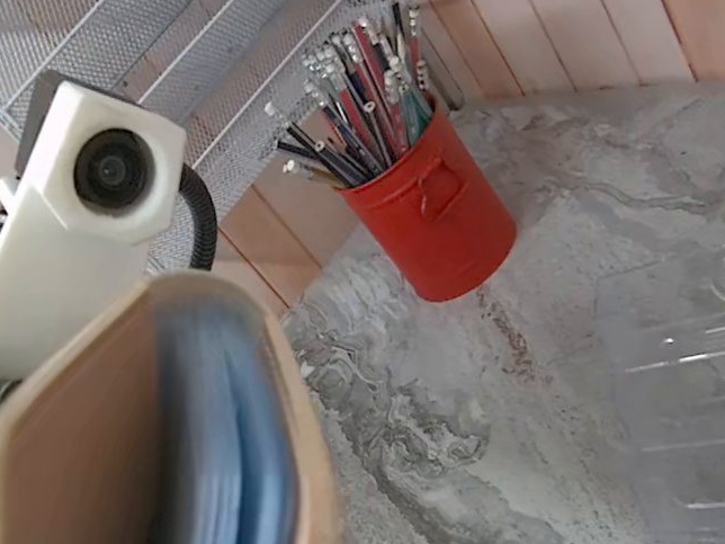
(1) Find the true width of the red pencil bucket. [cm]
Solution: 8.5
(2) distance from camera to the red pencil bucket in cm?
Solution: 53.5
